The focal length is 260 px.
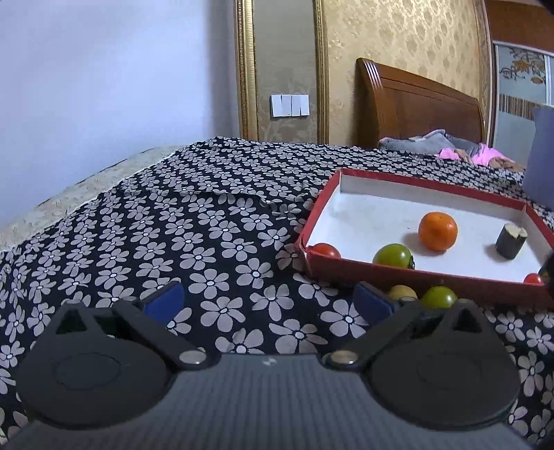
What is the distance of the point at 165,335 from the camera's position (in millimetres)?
67

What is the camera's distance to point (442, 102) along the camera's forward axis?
134.5 centimetres

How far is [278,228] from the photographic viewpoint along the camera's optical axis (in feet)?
0.93

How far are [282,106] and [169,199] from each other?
2.443ft

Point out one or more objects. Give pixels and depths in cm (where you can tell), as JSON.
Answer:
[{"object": "yellow fruit", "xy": [402, 293]}, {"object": "flowered cloth", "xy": [208, 225], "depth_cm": 29.8}, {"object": "red tomato", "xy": [325, 249], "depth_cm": 20.7}, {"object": "red tray", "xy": [409, 275], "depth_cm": 16.5}, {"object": "green tomato", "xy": [394, 255], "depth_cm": 18.3}, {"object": "green fruit", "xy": [439, 296], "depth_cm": 14.3}]

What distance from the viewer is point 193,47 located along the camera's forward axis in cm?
78.3

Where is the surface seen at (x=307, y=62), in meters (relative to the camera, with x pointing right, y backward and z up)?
(0.163, -0.922, 0.655)

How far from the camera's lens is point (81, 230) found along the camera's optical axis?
0.953 feet

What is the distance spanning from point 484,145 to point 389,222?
1.83 meters

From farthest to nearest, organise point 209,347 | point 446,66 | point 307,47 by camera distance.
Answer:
point 446,66 → point 307,47 → point 209,347

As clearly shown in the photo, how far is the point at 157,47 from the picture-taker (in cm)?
71.6

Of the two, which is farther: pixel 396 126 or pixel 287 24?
pixel 396 126

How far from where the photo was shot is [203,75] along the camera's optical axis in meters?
0.85

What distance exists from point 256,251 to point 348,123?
1130 millimetres

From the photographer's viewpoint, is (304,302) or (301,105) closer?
(304,302)

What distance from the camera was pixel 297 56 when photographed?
89.1cm

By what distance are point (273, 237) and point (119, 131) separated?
0.80 metres

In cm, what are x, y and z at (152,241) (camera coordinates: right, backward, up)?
(-13.2, -27.1, -2.4)
